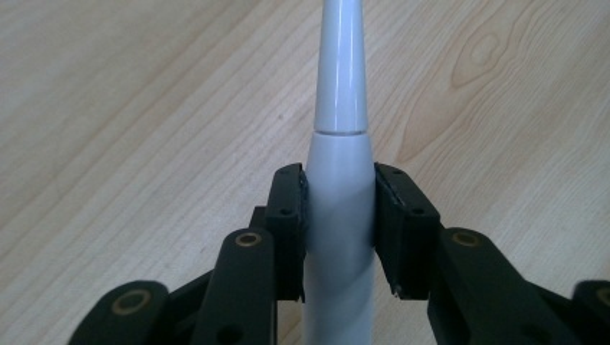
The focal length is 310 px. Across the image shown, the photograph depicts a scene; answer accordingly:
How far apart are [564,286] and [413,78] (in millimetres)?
137

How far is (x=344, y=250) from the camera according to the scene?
0.300 ft

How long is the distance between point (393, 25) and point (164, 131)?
143 millimetres

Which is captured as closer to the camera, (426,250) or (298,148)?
(426,250)

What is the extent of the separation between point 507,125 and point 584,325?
0.145m

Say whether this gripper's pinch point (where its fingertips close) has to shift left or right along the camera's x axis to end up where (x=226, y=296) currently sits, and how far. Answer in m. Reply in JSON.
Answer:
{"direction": "left", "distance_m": 0.023}

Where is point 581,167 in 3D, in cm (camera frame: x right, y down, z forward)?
(15.5, -0.3, 17.4)

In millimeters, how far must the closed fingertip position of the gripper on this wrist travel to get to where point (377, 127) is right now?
73

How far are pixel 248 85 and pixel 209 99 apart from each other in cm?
2.2

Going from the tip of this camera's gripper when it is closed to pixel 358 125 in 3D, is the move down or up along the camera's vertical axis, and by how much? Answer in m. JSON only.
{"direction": "up", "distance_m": 0.021}

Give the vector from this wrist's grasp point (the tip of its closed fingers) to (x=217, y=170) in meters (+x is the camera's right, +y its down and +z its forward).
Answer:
(-0.055, -0.009, 0.049)

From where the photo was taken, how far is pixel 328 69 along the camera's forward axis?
88 mm

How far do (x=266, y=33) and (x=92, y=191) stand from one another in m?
0.125

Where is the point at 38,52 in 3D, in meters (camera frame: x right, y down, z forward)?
(-0.144, -0.065, 0.167)

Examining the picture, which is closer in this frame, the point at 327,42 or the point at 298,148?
the point at 327,42

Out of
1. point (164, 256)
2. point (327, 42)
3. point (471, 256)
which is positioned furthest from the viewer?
point (164, 256)

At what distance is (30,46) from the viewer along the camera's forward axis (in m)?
0.168

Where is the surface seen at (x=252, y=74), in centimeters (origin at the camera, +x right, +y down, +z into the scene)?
(-2.9, -5.5, 17.2)

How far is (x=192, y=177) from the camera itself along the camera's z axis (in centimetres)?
16.1

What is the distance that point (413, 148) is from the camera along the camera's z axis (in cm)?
17.0

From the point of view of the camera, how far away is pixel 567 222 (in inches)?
6.63

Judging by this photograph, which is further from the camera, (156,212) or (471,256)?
(156,212)

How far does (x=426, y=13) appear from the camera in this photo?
18.4 cm

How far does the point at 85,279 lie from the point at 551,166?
0.252 m

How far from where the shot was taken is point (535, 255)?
165 millimetres

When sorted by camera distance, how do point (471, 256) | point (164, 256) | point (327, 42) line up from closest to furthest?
point (471, 256) → point (327, 42) → point (164, 256)

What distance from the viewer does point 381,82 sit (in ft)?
0.576
